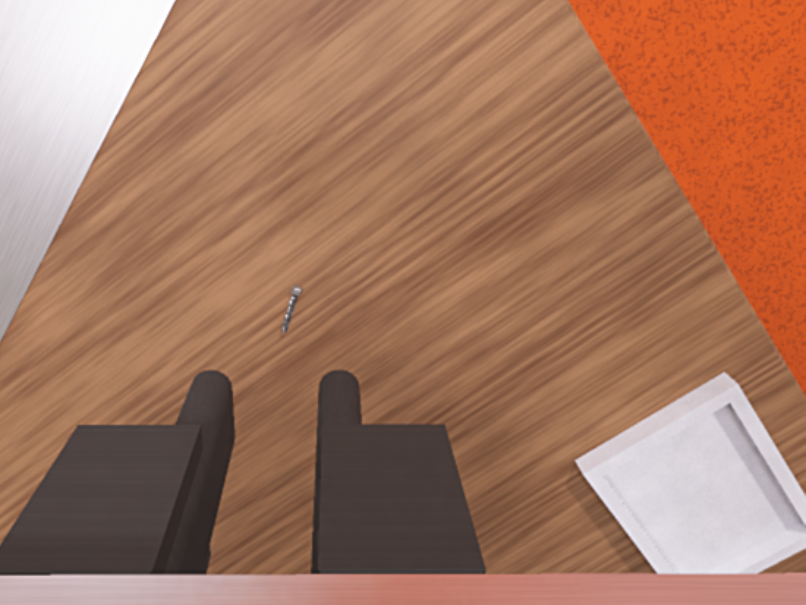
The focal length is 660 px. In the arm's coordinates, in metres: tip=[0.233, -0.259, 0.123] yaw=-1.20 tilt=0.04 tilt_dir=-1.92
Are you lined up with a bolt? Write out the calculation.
Bolt: at (290, 308)
Going straight down, the gripper lands at: (296, 174)
Error right in the picture: about -0.004 m
Error up in the picture: about -0.061 m
Picture right, in the arm's axes = (cos(yaw), sin(yaw)) = (cos(-1.20), sin(-1.20)) = (0.362, -0.932)
Picture up, in the arm's axes = (-sin(yaw), cos(yaw)) = (0.932, 0.362)
Move = error right * picture right + error up * picture up = -0.004 * (0.362, -0.932) + (-0.061) * (0.932, 0.362) = (-0.058, -0.018) m
Target = tip + move = (0.233, -0.259) + (-0.058, -0.018) = (0.175, -0.277) m
Length of the move = sqrt((-0.058)^2 + (-0.018)^2) = 0.061 m
Lined up (within 0.02 m)? 0.061 >= 0.02, so no
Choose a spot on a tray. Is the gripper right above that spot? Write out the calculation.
Tray: at (702, 485)
Going straight down, the gripper lands at: (296, 174)
Error right in the picture: about 0.207 m
Error up in the picture: about -0.166 m
Picture right, in the arm's axes = (cos(yaw), sin(yaw)) = (cos(-1.20), sin(-1.20)) = (0.362, -0.932)
Picture up, in the arm's axes = (-sin(yaw), cos(yaw)) = (0.932, 0.362)
Move = error right * picture right + error up * picture up = 0.207 * (0.362, -0.932) + (-0.166) * (0.932, 0.362) = (-0.080, -0.253) m
Target = tip + move = (0.233, -0.259) + (-0.080, -0.253) = (0.153, -0.512) m
Length of the move = sqrt((-0.080)^2 + (-0.253)^2) = 0.265 m
Lined up (within 0.02 m)? 0.265 >= 0.02, so no
